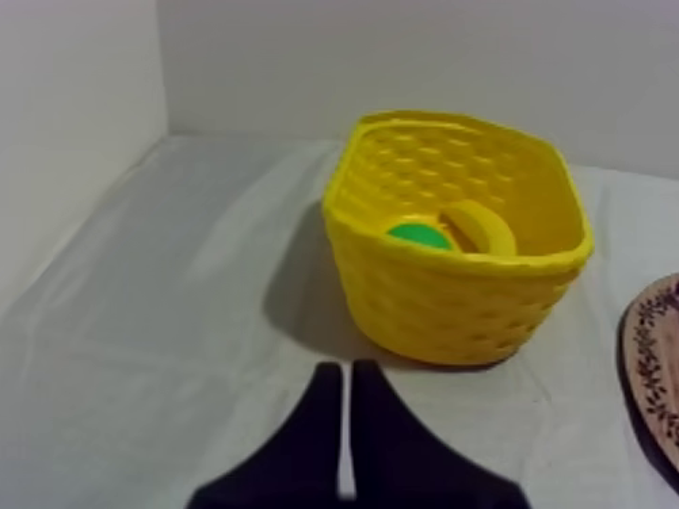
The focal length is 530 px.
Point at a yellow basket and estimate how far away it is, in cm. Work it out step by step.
Pixel: (450, 306)
Opposite edges: (323, 205), (576, 276)
Apparent size = sqrt((576 - 323)^2 + (276 - 205)^2) = 263 px
Physical size: about 16.6 cm
Depth = focal length * physical size / apparent size = 530 * 16.6 / 263 = 33.5 cm
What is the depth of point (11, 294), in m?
0.422
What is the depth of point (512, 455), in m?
0.301
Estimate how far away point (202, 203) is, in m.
0.560
